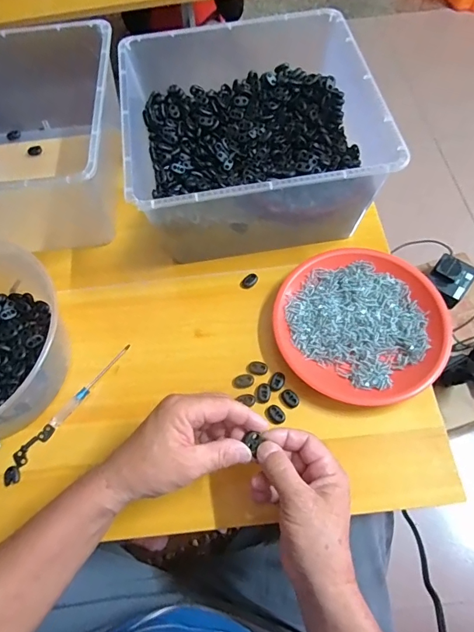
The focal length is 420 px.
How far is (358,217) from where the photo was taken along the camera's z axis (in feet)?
1.745

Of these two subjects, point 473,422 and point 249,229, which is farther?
point 473,422

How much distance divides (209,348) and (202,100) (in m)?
0.376

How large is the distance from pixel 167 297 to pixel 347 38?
0.409m

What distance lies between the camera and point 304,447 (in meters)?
0.385

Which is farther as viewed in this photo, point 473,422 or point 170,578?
point 473,422

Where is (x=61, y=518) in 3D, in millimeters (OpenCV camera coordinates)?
(-141, 162, 334)

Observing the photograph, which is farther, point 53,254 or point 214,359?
point 53,254

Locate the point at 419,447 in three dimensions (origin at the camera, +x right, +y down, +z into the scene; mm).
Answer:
(194, 140, 444)

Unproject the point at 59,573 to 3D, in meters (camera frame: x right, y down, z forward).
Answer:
(-0.144, 0.208, 0.336)

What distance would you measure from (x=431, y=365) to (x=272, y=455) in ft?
0.703

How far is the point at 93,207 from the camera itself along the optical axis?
60.8cm

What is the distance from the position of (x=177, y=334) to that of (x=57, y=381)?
0.148 metres

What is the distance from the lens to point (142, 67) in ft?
1.898

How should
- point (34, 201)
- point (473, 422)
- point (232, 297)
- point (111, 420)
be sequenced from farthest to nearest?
1. point (473, 422)
2. point (34, 201)
3. point (232, 297)
4. point (111, 420)

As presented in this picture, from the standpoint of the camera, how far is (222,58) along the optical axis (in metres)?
0.596

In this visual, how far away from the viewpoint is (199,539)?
591 millimetres

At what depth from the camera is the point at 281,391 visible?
471mm

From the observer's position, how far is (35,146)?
67.4 centimetres

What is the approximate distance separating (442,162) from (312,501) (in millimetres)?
1274

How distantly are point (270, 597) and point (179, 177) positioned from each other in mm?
524

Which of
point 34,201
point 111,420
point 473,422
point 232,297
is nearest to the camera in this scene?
point 111,420

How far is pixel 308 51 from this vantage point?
23.39 inches
